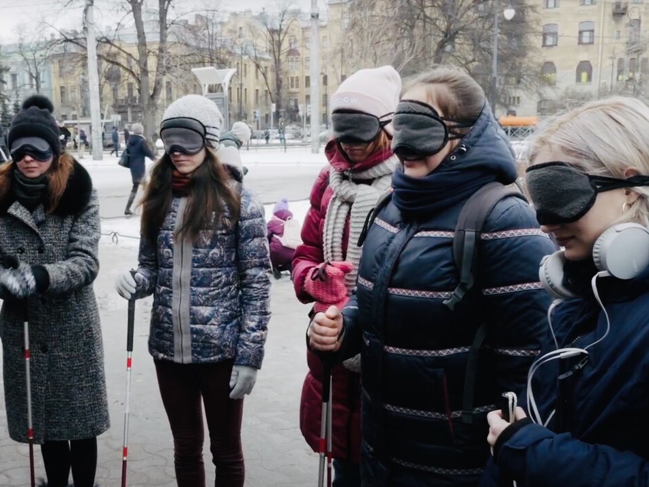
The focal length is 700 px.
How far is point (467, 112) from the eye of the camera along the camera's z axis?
2229mm

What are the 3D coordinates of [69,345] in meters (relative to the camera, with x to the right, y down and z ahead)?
(-1.25, 0.50, 3.52)

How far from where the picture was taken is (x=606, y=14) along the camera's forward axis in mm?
62416

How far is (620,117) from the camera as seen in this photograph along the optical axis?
1563 millimetres

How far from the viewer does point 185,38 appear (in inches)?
1616

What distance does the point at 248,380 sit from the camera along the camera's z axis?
124 inches

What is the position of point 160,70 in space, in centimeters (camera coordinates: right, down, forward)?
(-821, -864, 3567)

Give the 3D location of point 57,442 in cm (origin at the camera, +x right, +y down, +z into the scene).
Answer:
(-133, 100, 358)

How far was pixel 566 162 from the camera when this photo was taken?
1576 millimetres

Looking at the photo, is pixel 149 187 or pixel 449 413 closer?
pixel 449 413

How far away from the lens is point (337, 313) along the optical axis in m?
2.47

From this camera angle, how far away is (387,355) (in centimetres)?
223

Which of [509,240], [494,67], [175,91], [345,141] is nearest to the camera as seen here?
[509,240]

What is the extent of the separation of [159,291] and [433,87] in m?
1.67

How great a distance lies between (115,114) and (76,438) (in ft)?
236

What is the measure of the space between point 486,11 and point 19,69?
190 feet

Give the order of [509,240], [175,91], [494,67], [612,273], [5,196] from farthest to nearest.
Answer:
[175,91], [494,67], [5,196], [509,240], [612,273]

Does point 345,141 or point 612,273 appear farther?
point 345,141

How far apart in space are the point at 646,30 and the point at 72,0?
4306cm

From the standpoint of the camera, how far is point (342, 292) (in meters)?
2.85

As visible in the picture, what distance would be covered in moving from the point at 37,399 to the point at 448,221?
2.36 m

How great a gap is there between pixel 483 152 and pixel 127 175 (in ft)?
85.8

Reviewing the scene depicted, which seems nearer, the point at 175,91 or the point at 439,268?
the point at 439,268
